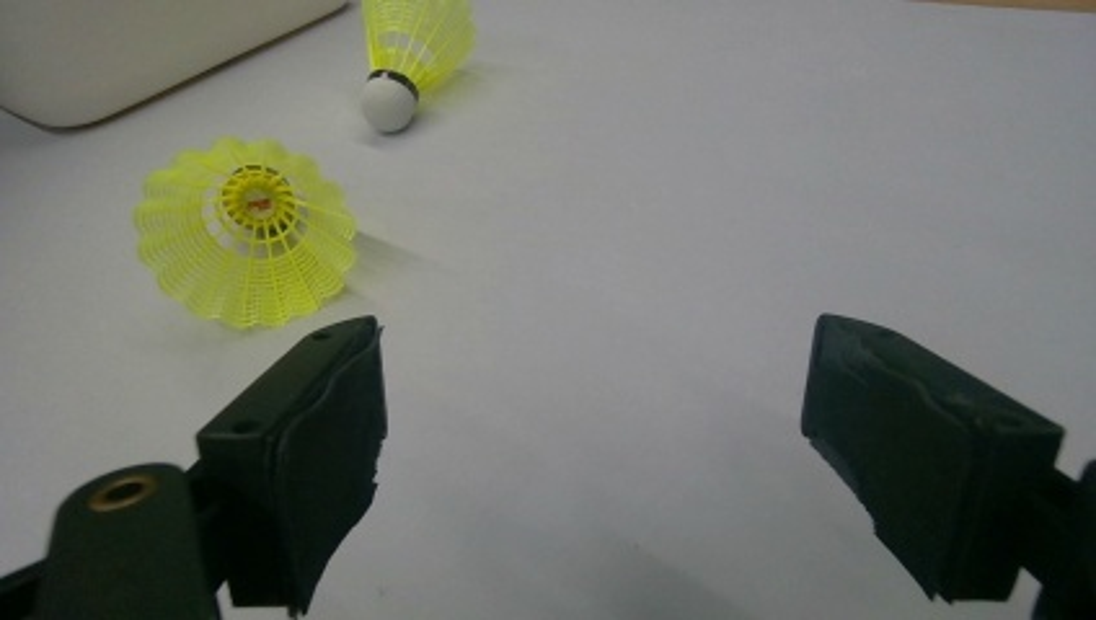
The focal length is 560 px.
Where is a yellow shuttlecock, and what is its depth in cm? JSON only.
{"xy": [241, 215], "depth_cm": 20.9}
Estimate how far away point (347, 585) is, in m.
0.134
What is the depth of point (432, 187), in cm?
25.2
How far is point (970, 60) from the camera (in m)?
0.283
